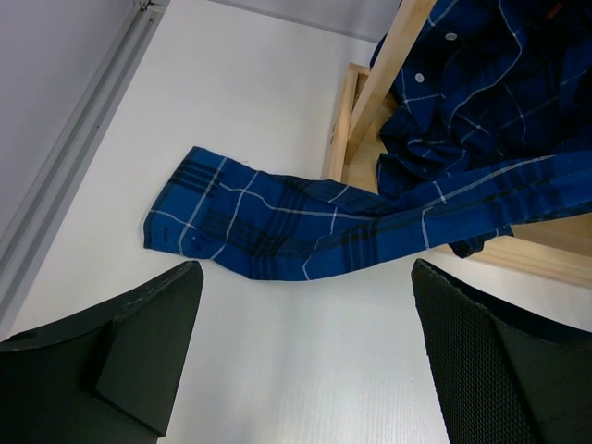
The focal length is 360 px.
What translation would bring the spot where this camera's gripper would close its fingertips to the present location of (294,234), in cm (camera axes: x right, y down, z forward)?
(-0.8, -0.6, 25.0)

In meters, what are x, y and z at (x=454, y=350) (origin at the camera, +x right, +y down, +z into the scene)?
(0.045, 0.037, 0.105)

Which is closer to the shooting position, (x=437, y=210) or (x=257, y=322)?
(x=437, y=210)

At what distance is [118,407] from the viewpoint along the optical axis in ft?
0.280

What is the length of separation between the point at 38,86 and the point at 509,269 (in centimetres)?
61.5

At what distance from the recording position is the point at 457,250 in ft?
1.287

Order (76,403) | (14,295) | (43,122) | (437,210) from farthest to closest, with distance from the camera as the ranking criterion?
(43,122) → (14,295) → (437,210) → (76,403)

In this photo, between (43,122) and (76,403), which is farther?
(43,122)

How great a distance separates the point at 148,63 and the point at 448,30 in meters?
0.396

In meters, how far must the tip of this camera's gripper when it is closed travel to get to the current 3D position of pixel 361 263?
0.160

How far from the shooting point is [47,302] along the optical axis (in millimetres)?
350

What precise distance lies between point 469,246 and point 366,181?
0.155m

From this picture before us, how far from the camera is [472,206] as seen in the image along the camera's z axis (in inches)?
9.34

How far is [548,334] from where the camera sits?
0.239 ft

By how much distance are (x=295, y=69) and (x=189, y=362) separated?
17.29 inches

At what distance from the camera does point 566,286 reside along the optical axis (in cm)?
46.9

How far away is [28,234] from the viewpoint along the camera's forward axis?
391 millimetres

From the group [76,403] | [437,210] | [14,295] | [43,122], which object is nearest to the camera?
[76,403]

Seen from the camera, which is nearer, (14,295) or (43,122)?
(14,295)

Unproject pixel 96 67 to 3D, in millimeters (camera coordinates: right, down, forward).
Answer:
(-293, -223, 512)

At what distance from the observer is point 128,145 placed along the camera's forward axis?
445 millimetres

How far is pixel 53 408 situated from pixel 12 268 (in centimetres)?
40.1

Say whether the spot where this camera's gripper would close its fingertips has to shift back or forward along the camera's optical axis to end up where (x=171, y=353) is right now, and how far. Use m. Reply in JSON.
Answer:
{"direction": "back", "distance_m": 0.032}

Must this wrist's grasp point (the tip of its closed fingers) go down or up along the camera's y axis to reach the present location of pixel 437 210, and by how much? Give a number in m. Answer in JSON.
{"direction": "up", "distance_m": 0.028}

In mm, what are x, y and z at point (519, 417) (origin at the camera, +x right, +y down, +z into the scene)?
(45, 40, 73)

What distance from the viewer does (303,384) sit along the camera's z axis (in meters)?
0.359

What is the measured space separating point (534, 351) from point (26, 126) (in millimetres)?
510
